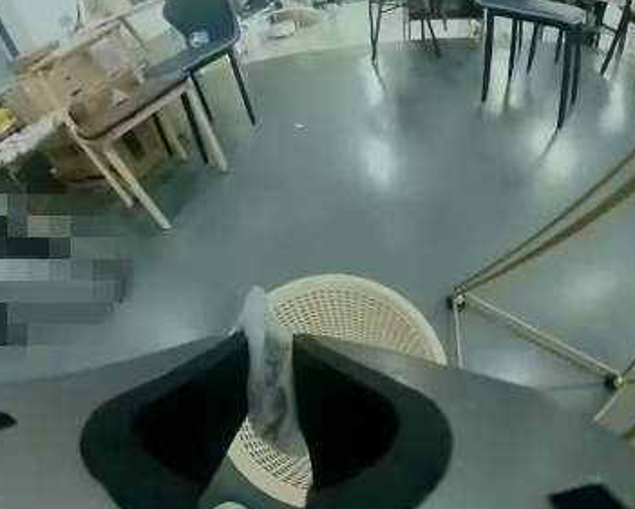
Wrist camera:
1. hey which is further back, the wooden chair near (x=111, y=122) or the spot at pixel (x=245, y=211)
That would be the spot at pixel (x=245, y=211).
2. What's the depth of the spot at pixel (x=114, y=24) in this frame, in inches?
The camera is 23.2 in from the spot at pixel (x=114, y=24).
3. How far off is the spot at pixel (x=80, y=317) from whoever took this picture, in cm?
Roughly 73.1 cm.
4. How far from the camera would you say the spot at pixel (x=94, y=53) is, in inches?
About 36.6 in from the camera.
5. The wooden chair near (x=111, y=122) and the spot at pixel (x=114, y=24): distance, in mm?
roughly 489 mm
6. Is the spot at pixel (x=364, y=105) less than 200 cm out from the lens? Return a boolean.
True
